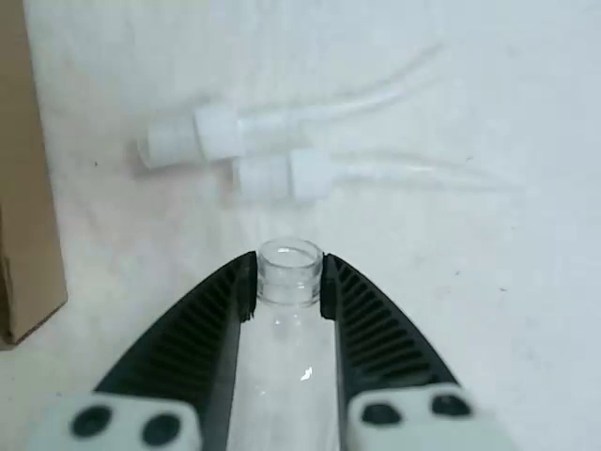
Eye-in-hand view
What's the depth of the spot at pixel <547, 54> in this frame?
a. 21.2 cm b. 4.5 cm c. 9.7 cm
a
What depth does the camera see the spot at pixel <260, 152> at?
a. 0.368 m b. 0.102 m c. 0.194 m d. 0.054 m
c
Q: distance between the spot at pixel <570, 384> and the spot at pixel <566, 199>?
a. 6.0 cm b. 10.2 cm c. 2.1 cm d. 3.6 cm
b
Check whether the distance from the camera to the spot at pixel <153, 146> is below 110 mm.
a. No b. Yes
a
